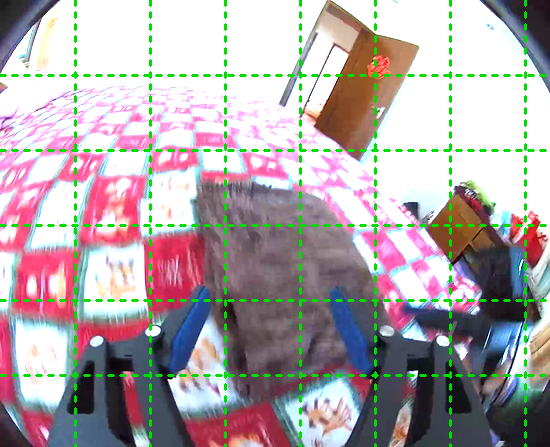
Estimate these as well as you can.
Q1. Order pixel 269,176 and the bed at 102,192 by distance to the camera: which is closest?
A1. the bed at 102,192

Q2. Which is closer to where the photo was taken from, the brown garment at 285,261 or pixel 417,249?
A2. the brown garment at 285,261

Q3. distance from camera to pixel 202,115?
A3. about 58.0 centimetres

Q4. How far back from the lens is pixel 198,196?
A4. about 28.2 centimetres

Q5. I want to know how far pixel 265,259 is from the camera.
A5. about 22.1 centimetres

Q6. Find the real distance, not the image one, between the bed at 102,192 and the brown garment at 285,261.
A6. about 28.0 centimetres

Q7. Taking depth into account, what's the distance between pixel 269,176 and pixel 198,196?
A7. about 17.4 centimetres

